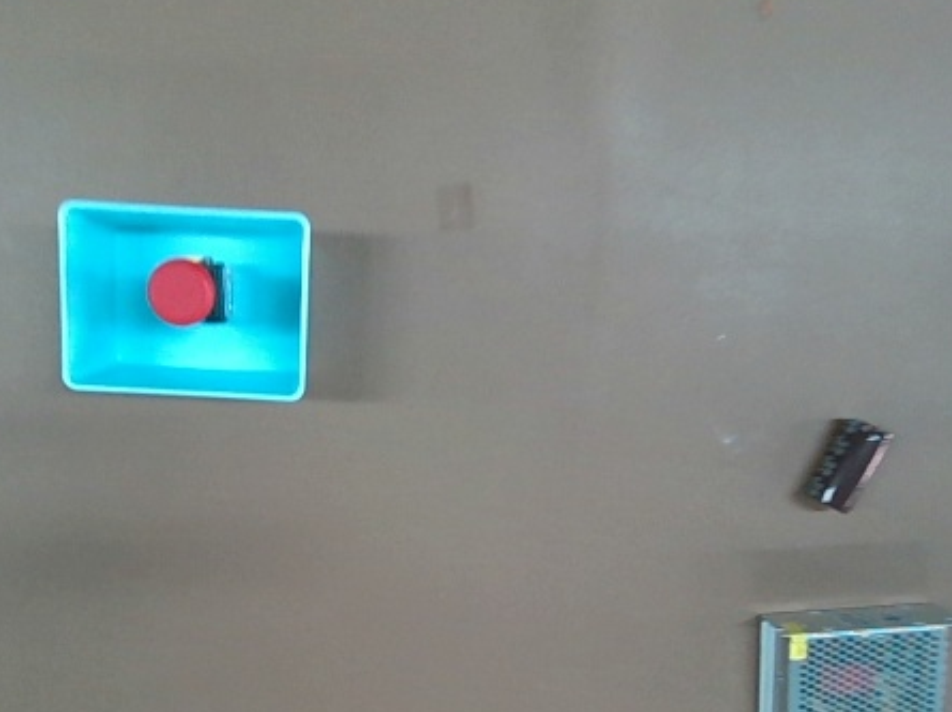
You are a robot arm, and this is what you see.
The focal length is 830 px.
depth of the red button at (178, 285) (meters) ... 0.475
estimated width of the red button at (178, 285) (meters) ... 0.039
